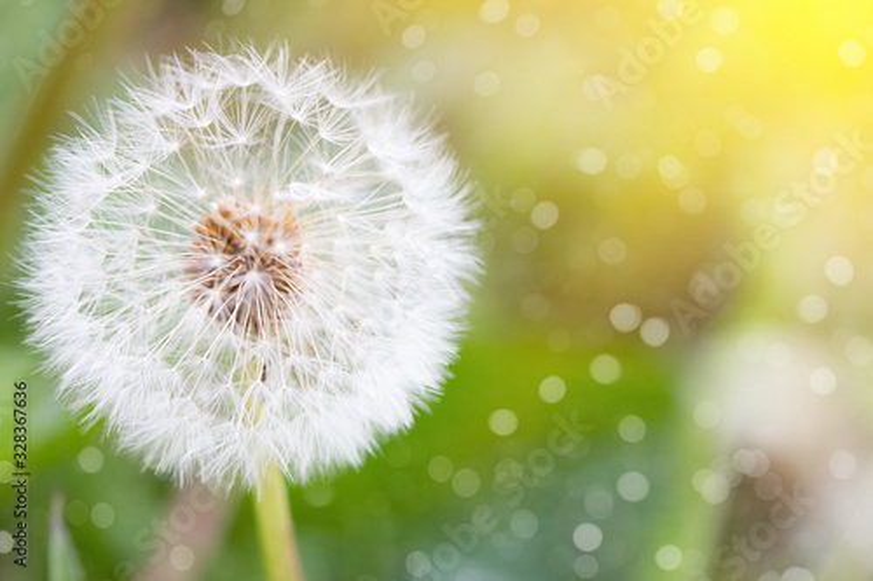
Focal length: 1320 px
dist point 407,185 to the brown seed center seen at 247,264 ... 0.020 meters
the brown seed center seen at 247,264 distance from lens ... 0.130 meters
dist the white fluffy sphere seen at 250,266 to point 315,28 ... 0.050 meters
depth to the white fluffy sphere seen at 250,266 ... 0.129 meters
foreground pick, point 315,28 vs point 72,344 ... point 72,344
